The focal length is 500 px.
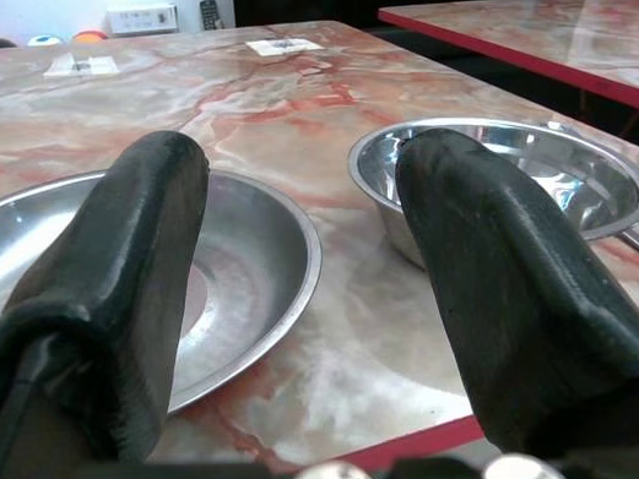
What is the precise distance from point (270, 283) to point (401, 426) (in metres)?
0.085

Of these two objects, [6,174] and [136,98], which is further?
[136,98]

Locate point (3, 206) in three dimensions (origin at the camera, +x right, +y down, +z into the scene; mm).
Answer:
(-156, -16, 238)

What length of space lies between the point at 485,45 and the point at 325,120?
34.3 cm

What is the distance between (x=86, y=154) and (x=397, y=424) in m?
0.313

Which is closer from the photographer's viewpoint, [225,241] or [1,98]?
[225,241]

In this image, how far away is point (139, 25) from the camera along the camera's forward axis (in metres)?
1.091

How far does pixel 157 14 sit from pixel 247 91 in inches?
29.20

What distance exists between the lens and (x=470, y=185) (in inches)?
2.81

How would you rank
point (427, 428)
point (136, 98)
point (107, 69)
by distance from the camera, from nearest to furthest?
point (427, 428), point (136, 98), point (107, 69)

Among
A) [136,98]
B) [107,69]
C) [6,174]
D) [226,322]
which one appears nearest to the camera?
[226,322]

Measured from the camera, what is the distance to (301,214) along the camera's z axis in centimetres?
23.2

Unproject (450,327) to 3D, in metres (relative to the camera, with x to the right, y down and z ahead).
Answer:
(0.021, 0.014, 0.081)

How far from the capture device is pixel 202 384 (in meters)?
0.156

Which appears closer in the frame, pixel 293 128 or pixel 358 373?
pixel 358 373

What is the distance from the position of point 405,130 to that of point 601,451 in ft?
0.790

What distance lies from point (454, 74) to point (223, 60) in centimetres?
28.4

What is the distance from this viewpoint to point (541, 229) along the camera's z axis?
0.062m

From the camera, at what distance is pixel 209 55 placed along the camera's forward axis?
2.129ft

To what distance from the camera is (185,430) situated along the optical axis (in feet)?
0.553

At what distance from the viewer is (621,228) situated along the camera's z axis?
0.200 m

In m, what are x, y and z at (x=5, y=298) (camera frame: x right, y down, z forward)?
(-0.141, 0.026, 0.216)

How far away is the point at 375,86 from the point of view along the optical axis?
515 millimetres
